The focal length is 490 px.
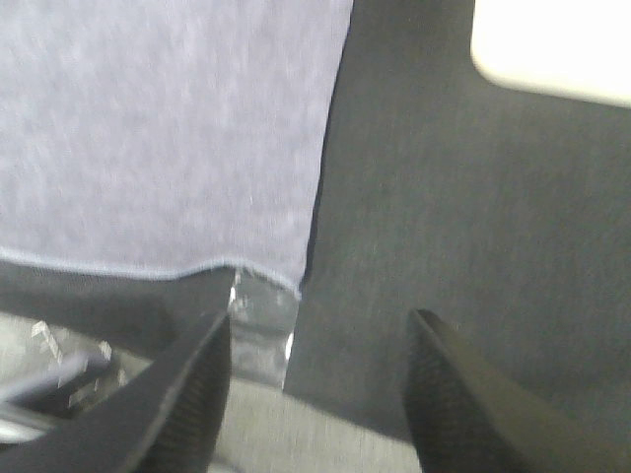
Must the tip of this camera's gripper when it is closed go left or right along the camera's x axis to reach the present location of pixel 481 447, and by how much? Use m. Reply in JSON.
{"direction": "right", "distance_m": 0.024}

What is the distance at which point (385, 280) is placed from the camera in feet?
1.090

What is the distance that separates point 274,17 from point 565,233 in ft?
0.896

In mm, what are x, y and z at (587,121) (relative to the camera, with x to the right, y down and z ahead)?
(202, -73, 372)

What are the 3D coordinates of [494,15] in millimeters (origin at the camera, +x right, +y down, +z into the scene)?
(124, -142, 345)

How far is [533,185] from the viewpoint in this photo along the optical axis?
0.355 m

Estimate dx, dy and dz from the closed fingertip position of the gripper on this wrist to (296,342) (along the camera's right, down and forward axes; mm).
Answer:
(-13, 48, 198)

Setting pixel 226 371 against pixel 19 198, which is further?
pixel 19 198

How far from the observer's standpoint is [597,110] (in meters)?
0.375

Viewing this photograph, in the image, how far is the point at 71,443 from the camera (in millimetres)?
65

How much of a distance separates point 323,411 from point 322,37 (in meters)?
0.276

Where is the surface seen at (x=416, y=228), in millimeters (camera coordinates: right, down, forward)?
(70, 6, 344)

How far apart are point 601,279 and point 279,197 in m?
0.225

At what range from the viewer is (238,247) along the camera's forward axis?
1.107 ft

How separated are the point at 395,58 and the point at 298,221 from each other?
153 millimetres

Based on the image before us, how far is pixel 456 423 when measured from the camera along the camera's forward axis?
0.278ft

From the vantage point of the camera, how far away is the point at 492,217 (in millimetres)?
347

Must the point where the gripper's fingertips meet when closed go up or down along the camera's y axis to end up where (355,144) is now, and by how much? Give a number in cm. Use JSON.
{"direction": "up", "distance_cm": 8.7}

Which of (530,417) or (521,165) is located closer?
(530,417)

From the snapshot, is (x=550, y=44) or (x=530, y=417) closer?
(x=530, y=417)

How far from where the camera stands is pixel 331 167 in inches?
14.10

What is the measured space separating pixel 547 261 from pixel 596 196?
6.3cm

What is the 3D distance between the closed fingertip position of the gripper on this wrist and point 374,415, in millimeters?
210

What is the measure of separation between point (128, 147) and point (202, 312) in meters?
0.135

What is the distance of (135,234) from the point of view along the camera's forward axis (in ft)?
1.118

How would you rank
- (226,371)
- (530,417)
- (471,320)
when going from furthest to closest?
(471,320) > (226,371) > (530,417)

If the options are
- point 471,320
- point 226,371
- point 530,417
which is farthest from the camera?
point 471,320
